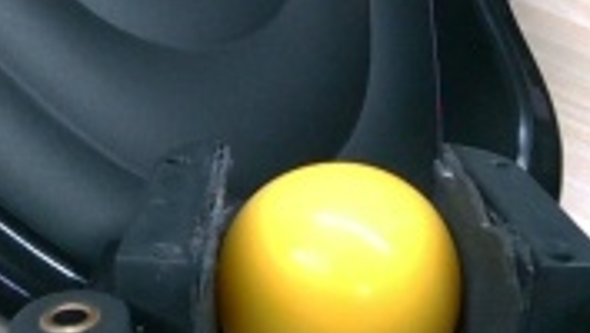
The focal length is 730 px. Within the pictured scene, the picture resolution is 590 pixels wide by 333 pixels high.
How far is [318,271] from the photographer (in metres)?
0.09

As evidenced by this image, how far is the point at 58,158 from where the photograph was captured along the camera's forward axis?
0.371ft

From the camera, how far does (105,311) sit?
0.231 ft

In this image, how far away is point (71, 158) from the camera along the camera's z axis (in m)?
0.11

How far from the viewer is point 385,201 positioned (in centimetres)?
9.1

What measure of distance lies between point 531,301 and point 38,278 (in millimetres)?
60

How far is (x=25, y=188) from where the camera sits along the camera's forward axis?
110 mm

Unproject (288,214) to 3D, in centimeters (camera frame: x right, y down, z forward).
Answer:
(-0.1, 0.6, 8.9)

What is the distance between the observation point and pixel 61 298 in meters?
0.07

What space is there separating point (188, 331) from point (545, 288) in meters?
0.04

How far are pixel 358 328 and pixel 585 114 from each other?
0.24 meters

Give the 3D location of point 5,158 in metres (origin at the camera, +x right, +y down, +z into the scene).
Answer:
(-0.048, -0.001, 0.119)

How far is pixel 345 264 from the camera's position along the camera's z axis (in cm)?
8.5

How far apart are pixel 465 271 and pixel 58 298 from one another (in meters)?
0.05

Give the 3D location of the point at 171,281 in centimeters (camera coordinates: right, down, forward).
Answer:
(-1.3, 1.2, 7.3)

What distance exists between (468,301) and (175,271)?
37 mm

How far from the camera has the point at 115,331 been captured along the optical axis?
0.221ft
